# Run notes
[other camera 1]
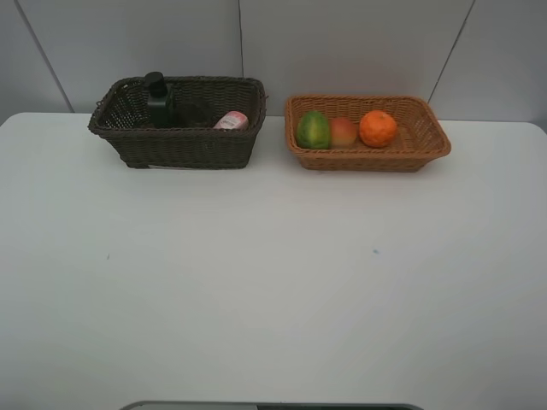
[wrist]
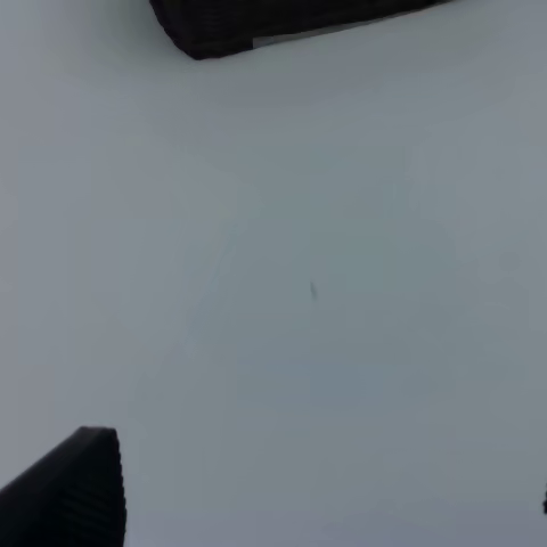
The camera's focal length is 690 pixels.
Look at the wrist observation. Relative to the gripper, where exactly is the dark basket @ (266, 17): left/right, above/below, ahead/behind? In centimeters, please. left: 3.5 cm, up: 5.3 cm, forward: 40.9 cm
